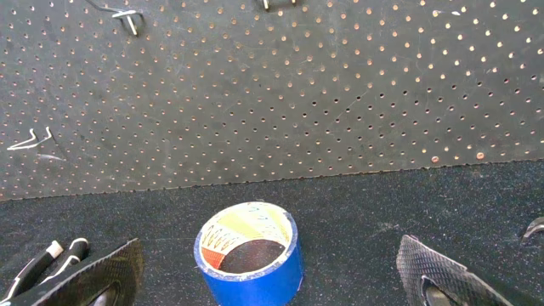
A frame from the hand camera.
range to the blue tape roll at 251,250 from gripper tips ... 0.207 metres
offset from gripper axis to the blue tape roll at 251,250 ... left: 0.023 metres, down: 0.153 metres
